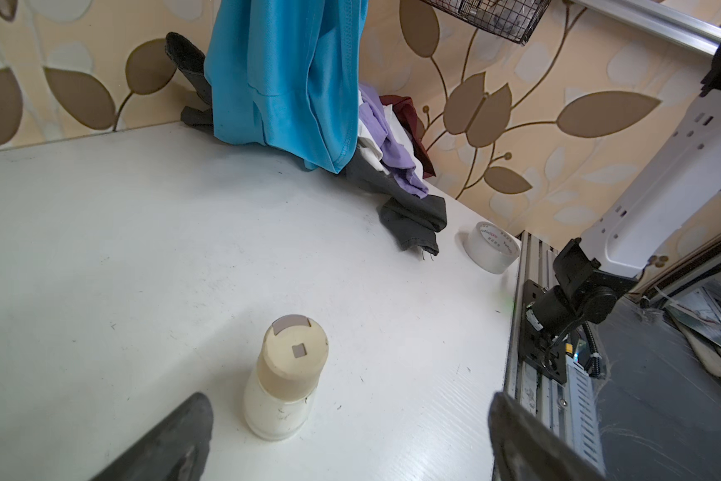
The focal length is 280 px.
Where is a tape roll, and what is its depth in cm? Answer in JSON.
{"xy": [490, 245], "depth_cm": 52.3}
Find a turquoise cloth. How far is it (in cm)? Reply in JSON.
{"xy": [282, 58], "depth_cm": 35.6}
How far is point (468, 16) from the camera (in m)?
0.499
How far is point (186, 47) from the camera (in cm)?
50.0
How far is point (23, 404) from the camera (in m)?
0.217
